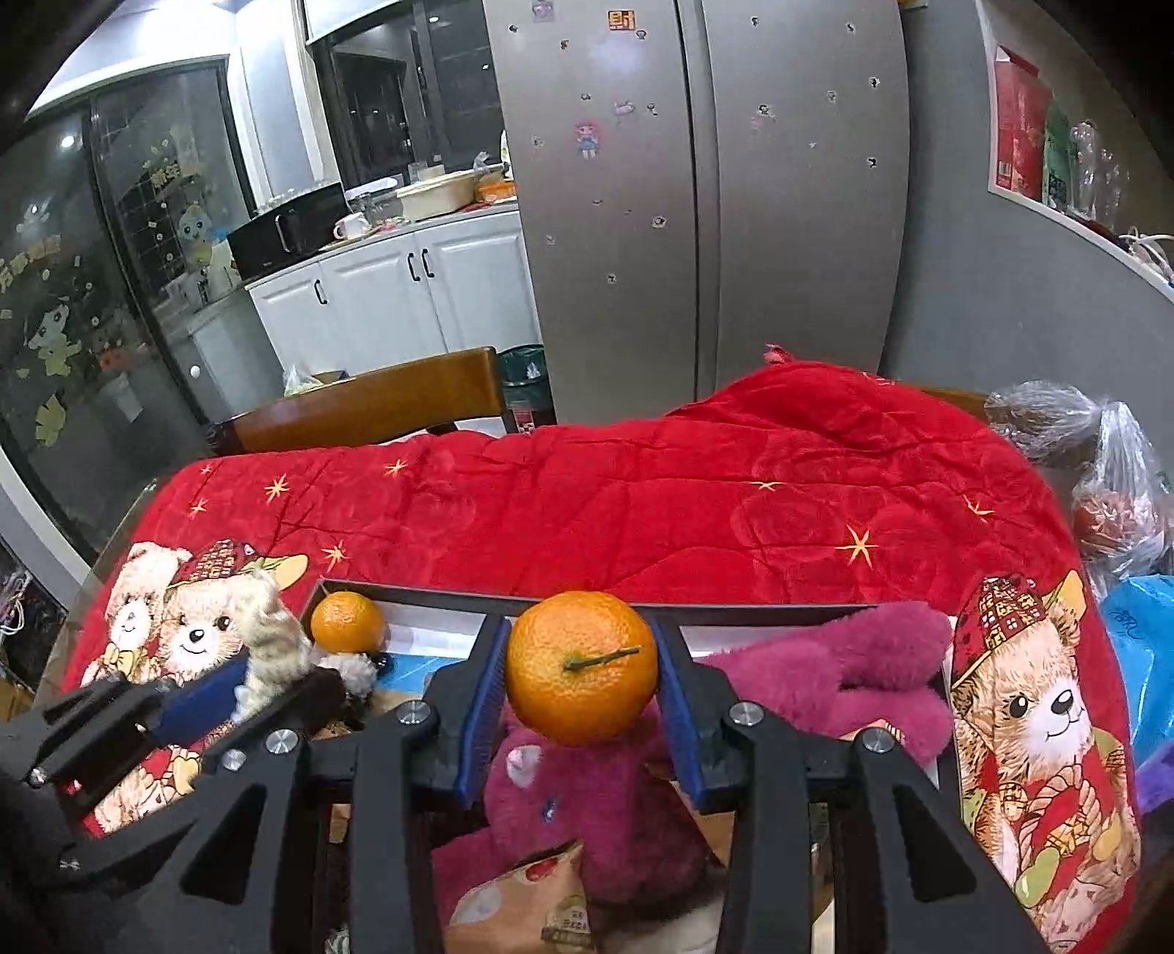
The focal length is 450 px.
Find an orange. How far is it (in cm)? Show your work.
Pixel: (580, 654)
Opposite edges: (505, 668), (657, 668)
Size in the image = 657 - 505 = 152 px
Actual size ~ 3.6 cm
Depth = focal length * actual size / size in the image = 450 * 3.6 / 152 = 10.7 cm
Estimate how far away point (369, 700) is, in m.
0.196
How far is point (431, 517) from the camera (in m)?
0.290
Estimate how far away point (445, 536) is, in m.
0.279
